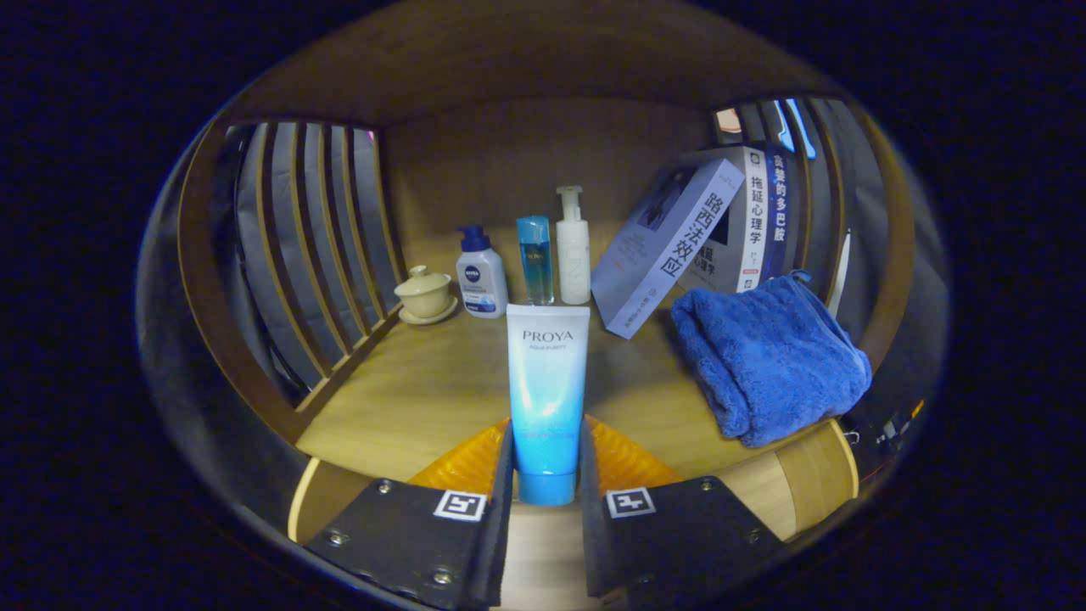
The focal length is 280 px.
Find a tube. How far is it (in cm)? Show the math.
Position in the image: (548, 327)
Opposite edges: (511, 404), (582, 406)
Size in the image = sqrt((582 - 511)^2 + (406 - 404)^2) = 71 px
Actual size ≈ 3.3 cm
Distance = focal length * actual size / size in the image = 280 * 3.3 / 71 = 13.0 cm
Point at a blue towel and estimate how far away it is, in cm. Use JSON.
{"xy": [782, 367], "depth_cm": 13.9}
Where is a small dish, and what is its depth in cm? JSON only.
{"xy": [409, 316], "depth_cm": 34.9}
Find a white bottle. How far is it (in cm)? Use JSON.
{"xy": [480, 270], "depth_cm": 32.9}
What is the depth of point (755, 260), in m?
0.25
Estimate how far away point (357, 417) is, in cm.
19.4
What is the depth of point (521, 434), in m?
0.12
